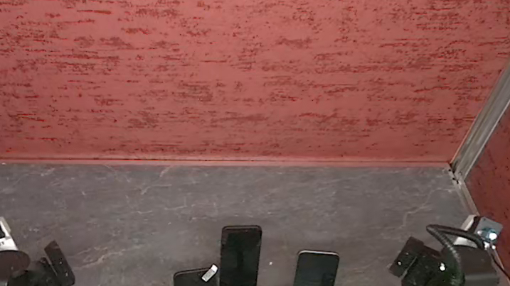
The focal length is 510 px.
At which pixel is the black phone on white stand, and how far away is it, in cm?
(200, 284), 84.6 cm
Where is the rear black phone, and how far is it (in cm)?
(240, 248), 109.6 cm
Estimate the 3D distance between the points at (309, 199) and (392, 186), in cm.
20.1
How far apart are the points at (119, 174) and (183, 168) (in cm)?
15.0
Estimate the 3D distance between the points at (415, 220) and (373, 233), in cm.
10.7
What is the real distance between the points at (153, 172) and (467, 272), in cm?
76.8
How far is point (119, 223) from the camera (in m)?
1.121
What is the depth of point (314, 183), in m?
1.202
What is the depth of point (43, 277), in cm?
73.3
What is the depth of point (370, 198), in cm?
117.6
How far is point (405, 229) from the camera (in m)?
1.119
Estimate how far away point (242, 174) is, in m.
1.222
